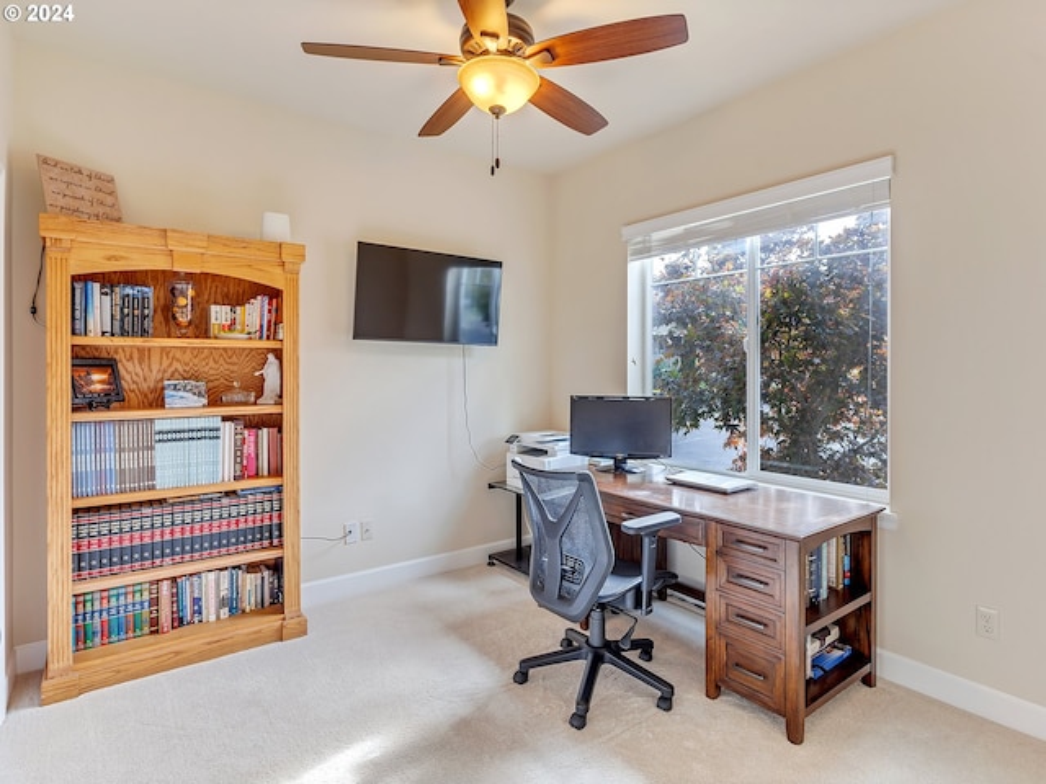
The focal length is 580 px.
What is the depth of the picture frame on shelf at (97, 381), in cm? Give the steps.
Opposite edges: (71, 386), (123, 387)
Physical size ≈ 22.0 cm
Apparent size = √((123 - 71)² + (387 - 386)²) = 52 px
Depth = focal length × physical size / apparent size = 580 × 22.0 / 52 = 245.4 cm
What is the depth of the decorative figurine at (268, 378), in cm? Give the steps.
Opposite edges: (268, 353), (268, 404)
Physical size ≈ 25.8 cm
Apparent size = 404 - 353 = 51 px
Depth = focal length × physical size / apparent size = 580 × 25.8 / 51 = 293.4 cm
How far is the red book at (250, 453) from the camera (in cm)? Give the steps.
Opposite edges: (250, 427), (249, 478)
Physical size ≈ 24.4 cm
Apparent size = √((250 - 249)² + (478 - 427)²) = 51 px
Depth = focal length × physical size / apparent size = 580 × 24.4 / 51 = 277.5 cm
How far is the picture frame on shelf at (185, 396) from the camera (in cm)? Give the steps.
Opposite edges: (163, 394), (207, 394)
Physical size ≈ 20.2 cm
Apparent size = 207 - 163 = 44 px
Depth = focal length × physical size / apparent size = 580 × 20.2 / 44 = 266.3 cm
